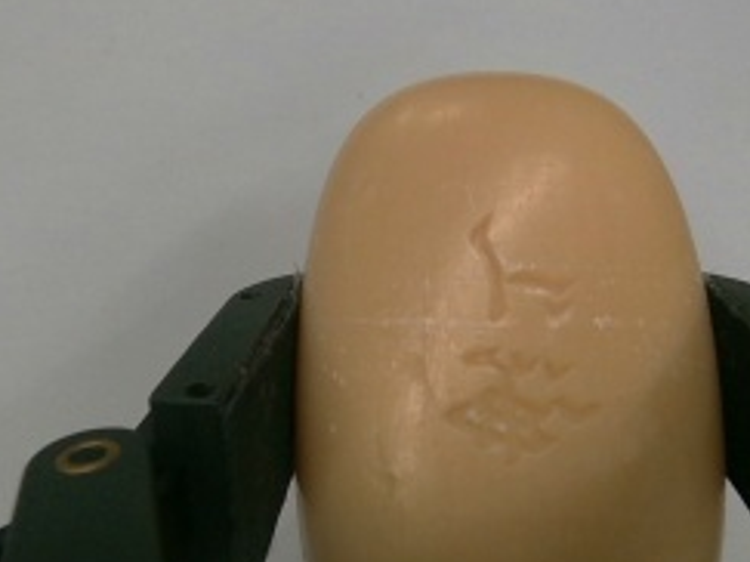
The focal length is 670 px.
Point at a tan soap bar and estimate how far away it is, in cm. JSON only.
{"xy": [513, 452], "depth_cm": 7.5}
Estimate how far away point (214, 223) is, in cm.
18.1
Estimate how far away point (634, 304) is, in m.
0.08
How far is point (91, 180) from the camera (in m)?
0.19
